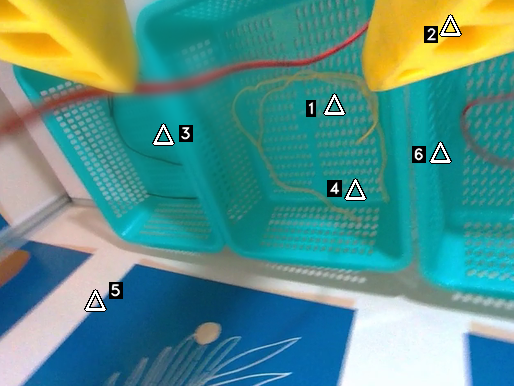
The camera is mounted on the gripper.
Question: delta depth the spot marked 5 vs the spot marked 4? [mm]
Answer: About 94 mm

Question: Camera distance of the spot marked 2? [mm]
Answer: About 61 mm

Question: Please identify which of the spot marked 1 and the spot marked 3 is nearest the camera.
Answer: The spot marked 1

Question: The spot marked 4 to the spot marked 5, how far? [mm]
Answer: About 476 mm

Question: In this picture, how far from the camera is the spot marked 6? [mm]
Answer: About 332 mm

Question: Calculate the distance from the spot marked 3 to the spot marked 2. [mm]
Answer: About 545 mm

